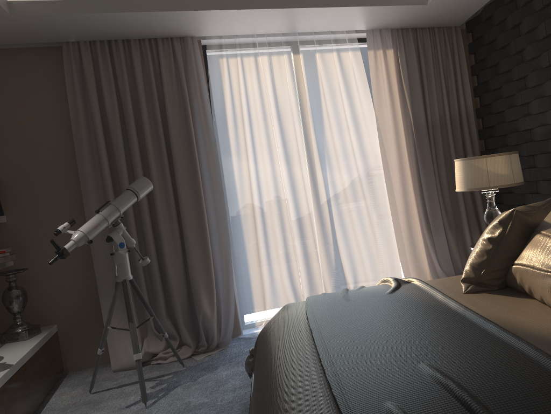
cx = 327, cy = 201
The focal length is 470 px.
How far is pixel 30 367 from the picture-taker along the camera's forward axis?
9.82ft

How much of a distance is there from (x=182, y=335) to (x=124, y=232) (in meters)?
1.01

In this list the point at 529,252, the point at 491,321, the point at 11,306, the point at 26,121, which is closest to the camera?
the point at 491,321

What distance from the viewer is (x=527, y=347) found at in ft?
4.54

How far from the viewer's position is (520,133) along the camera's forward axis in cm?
376

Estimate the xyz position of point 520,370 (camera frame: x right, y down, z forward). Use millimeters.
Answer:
(517, 450, 1273)

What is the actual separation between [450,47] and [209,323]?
3.32 metres

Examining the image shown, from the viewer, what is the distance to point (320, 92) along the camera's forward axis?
4136mm

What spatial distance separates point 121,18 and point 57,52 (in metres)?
0.77

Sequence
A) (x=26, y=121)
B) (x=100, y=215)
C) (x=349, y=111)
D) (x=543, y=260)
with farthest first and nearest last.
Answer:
(x=349, y=111) → (x=26, y=121) → (x=100, y=215) → (x=543, y=260)

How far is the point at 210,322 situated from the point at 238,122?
1620mm

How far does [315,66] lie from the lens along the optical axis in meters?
4.13

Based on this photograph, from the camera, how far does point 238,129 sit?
3.93 meters

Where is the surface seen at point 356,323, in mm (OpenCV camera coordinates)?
(115, 482, 1892)

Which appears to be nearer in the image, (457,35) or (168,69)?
(168,69)

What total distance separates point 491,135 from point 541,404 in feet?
11.4

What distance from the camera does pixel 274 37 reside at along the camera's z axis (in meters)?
4.04

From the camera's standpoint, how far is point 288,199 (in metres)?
4.14

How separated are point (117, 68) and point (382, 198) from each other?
8.01 feet

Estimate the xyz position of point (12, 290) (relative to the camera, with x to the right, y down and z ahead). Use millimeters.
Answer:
(-2197, 612, 3296)

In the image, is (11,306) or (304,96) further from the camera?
(304,96)

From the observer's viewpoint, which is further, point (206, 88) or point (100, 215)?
point (206, 88)

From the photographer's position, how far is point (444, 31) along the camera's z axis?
4481 mm
